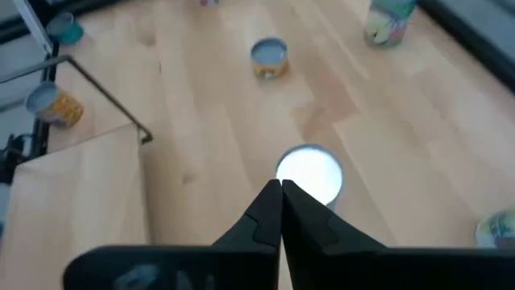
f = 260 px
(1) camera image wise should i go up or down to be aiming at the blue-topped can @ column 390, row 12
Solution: up
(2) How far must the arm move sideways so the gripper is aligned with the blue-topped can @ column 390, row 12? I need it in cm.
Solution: 18.4 to the right
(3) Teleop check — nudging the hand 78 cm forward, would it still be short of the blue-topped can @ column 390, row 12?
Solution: no
